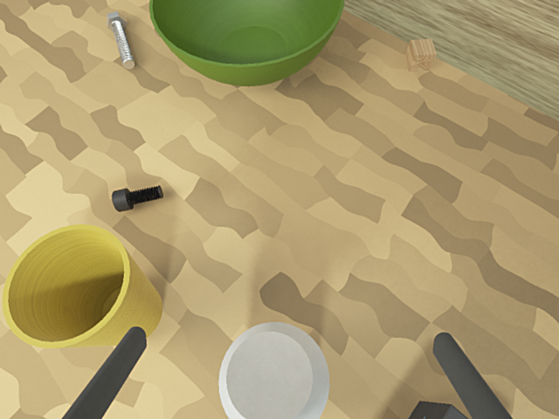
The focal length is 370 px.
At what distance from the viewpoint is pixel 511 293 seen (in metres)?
0.281

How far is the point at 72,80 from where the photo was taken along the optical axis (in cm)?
38.5

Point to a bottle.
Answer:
(274, 374)

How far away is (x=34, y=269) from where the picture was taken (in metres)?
0.215

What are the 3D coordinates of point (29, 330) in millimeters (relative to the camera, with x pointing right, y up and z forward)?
(-132, -64, 196)

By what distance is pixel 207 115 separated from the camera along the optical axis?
1.186 feet

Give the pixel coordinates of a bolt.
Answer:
[134, 198]

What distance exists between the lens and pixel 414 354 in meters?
0.265

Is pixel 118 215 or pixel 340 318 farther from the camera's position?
pixel 118 215

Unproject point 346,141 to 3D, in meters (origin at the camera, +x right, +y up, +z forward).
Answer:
(0.062, 0.062, 0.344)

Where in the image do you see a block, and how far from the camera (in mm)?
(420, 55), 361 mm

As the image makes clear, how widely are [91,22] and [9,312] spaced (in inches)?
14.10

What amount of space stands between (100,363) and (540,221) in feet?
1.177

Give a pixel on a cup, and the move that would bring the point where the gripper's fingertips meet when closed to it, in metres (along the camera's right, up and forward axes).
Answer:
(78, 291), offset (-0.139, -0.009, 0.121)

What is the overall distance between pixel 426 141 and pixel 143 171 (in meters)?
0.259

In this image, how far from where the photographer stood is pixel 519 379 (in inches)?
10.10

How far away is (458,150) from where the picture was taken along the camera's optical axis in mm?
337

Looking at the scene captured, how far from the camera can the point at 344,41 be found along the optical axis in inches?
15.75

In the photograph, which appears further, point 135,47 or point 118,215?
point 135,47

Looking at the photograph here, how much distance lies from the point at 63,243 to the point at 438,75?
36.3 cm

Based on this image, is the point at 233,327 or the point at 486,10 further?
the point at 486,10

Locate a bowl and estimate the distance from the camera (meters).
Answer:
(245,36), 0.401 meters
